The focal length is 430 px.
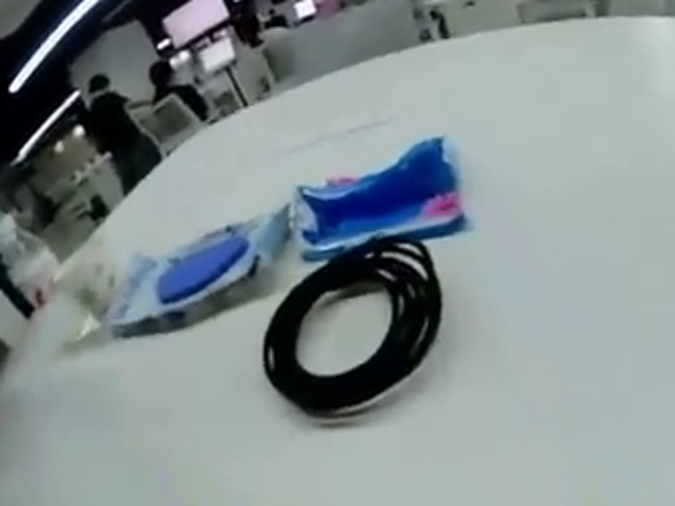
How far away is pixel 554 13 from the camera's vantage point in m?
2.398

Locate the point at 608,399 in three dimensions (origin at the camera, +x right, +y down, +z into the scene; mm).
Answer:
(112, 58, 143)

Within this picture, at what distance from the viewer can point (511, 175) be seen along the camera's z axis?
0.314 metres

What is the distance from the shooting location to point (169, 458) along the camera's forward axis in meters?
0.228

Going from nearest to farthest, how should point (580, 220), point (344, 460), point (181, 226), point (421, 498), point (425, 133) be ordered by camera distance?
point (421, 498), point (344, 460), point (580, 220), point (425, 133), point (181, 226)

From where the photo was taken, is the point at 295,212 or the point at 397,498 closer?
the point at 397,498

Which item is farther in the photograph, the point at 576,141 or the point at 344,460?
the point at 576,141

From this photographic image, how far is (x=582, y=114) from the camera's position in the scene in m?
0.364

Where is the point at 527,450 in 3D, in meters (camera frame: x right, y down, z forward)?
(0.075, 0.077, 0.144)

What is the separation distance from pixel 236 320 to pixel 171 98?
9.936 ft

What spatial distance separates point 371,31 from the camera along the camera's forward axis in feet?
4.343

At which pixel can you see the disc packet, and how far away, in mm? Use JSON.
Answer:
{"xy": [198, 279], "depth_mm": 361}

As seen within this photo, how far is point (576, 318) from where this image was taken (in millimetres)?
184

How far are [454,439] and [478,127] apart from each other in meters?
0.348

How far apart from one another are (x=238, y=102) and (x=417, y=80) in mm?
3443

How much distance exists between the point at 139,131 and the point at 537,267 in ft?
12.251

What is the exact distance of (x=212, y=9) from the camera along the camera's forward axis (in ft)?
10.141

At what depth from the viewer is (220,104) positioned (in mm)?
3754

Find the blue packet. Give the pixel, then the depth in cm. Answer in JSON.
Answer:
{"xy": [381, 196], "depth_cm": 32.7}

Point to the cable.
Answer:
(346,326)
